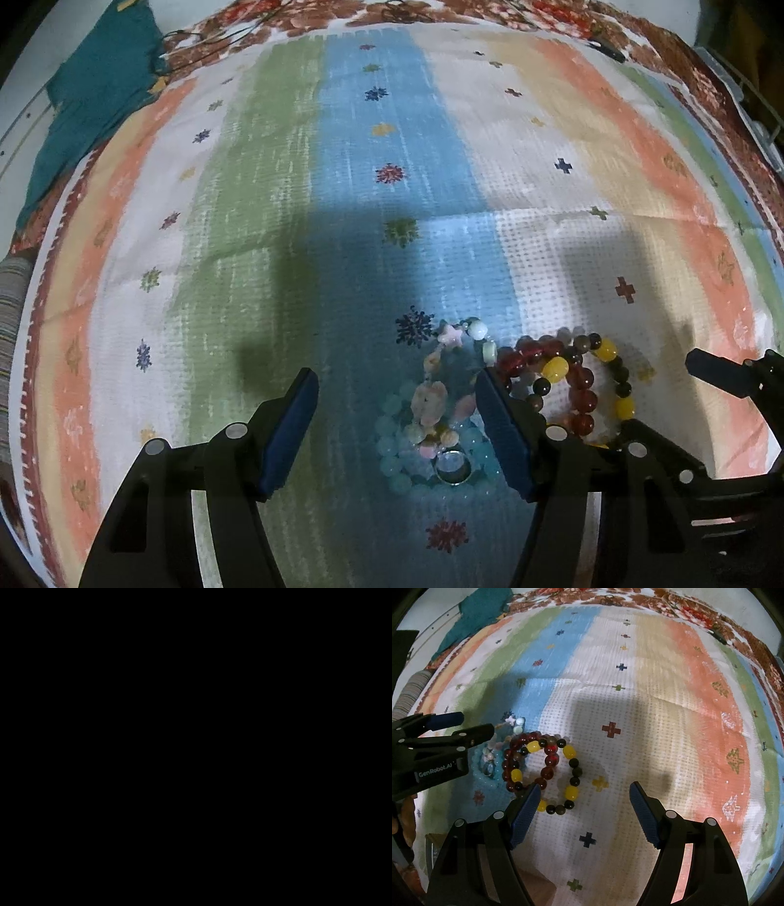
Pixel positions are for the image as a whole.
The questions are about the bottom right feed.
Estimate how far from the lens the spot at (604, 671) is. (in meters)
0.193 meters
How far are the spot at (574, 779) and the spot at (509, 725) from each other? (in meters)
0.109 meters
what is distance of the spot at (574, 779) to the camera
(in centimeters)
14.1 centimeters
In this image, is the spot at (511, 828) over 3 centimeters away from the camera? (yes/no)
Yes
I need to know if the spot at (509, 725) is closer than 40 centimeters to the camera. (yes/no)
Yes
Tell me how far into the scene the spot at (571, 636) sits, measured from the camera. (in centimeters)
24.5 centimeters
